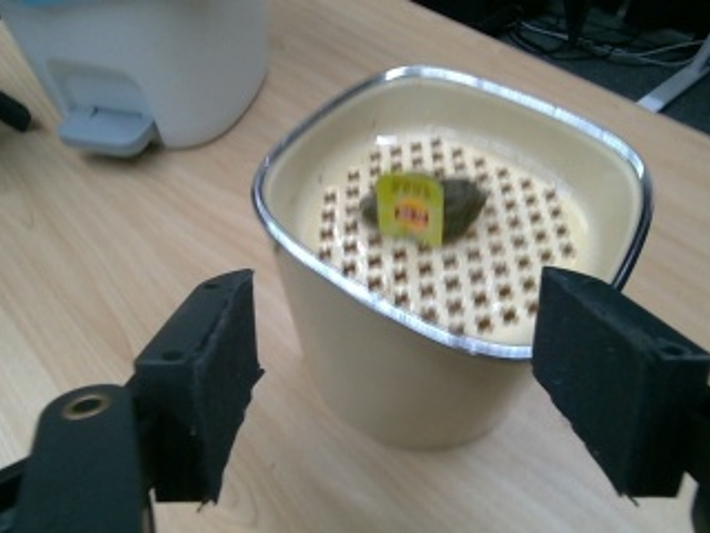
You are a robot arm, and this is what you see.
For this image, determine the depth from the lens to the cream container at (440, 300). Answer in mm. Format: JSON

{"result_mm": 190}

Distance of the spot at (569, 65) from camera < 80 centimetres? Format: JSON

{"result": false}

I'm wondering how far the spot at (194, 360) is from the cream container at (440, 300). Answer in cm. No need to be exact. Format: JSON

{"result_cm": 14}

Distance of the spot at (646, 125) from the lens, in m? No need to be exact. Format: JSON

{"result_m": 0.44}

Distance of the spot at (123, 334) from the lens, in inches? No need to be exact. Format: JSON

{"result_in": 12}

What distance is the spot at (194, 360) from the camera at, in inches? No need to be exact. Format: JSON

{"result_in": 3}

